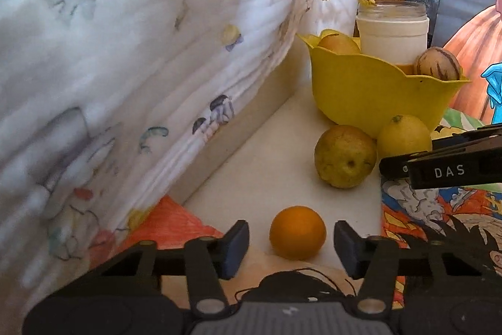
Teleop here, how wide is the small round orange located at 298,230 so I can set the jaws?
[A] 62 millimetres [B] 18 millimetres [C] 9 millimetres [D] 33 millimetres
D

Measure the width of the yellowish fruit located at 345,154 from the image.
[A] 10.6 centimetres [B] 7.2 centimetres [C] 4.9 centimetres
C

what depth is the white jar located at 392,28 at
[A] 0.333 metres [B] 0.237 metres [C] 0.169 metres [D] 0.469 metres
B

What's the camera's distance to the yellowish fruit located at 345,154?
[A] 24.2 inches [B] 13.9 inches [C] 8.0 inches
C

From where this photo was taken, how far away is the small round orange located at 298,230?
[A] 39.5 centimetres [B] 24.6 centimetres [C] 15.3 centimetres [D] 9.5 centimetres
C

